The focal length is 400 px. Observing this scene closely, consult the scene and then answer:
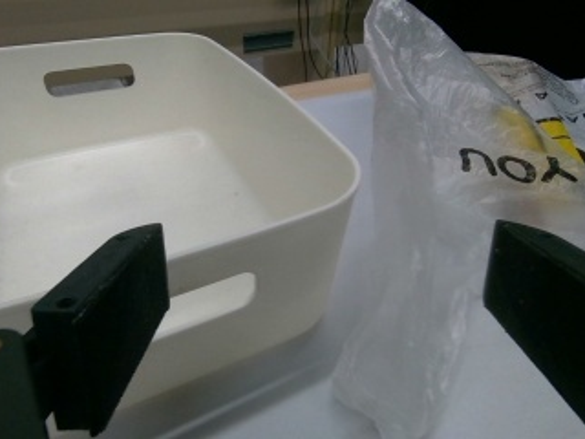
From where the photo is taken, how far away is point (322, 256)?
6.94 inches

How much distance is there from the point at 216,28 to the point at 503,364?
1.440 m

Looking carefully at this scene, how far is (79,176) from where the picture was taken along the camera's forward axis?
0.327m

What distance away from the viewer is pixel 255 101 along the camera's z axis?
0.277m

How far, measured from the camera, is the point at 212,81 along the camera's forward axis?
0.341 m

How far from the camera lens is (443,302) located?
241mm

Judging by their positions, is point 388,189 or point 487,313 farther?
point 388,189

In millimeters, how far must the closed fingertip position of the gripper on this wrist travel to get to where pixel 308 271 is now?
66

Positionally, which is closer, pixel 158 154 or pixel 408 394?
pixel 408 394

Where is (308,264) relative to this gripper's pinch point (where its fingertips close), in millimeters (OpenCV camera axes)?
(0, 12, 60)

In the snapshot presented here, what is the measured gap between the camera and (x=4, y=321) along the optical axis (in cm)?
10.7

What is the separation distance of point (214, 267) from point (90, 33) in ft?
4.444

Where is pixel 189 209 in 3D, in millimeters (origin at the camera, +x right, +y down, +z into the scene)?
(-78, -8, 299)

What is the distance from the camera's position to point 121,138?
364 millimetres

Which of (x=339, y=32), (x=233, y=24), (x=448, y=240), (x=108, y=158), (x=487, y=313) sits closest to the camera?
(x=487, y=313)

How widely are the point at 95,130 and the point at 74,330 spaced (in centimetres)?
33.8

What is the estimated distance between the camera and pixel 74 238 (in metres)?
0.271

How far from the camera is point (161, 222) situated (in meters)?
0.287

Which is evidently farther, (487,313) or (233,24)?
(233,24)

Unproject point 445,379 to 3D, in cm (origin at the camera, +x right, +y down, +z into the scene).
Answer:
(7.8, 8.2, 20.4)

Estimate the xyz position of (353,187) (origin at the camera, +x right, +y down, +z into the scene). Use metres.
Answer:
(0.025, -0.013, 0.166)

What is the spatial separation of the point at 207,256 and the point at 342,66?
1.744 m

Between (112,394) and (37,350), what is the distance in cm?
1.7

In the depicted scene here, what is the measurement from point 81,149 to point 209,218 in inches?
6.13

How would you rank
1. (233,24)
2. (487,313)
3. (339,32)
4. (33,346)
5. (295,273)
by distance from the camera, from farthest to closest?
(339,32)
(233,24)
(487,313)
(295,273)
(33,346)

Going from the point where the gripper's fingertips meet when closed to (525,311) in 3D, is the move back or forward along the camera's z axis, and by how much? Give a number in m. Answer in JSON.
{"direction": "back", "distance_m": 0.026}

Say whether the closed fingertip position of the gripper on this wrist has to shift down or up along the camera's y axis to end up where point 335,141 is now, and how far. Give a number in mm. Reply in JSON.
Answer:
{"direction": "up", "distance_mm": 46}
